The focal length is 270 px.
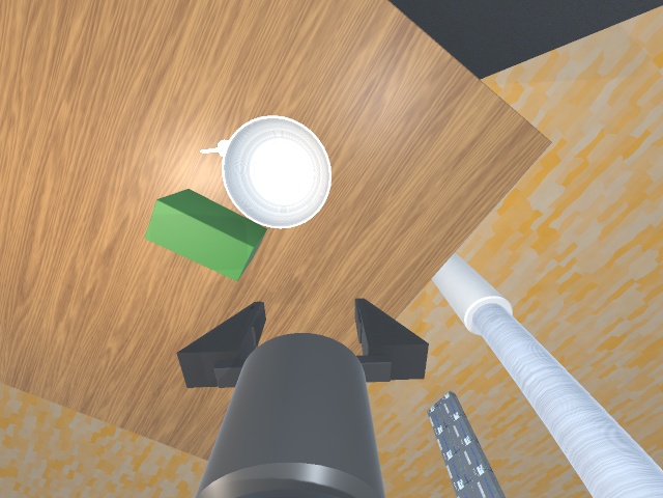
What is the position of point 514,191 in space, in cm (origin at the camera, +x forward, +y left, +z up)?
(110.4, -74.2, 23.3)

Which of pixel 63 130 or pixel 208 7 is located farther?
pixel 63 130

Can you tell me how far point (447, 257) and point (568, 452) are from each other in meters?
0.29

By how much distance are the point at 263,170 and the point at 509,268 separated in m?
1.23

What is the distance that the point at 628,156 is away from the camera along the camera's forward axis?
105.3cm

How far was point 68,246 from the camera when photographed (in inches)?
18.95

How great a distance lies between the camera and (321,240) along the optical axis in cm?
47.6

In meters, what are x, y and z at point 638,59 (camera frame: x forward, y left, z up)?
(0.936, -1.057, 0.650)

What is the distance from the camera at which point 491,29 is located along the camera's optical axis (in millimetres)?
634

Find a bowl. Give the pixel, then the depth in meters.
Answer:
(277, 171), 0.429 meters

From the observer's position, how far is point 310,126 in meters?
0.41

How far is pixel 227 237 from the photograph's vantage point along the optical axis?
381mm

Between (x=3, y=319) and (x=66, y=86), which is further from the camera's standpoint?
(x=3, y=319)

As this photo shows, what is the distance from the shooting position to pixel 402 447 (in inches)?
66.67

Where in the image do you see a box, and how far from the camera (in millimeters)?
(205,232), 379 millimeters

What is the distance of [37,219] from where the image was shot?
1.520 feet

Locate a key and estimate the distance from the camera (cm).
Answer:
(219, 148), 41.8 cm

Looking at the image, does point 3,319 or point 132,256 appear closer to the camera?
point 132,256

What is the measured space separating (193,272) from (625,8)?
0.82m

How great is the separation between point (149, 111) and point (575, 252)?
1.58 metres
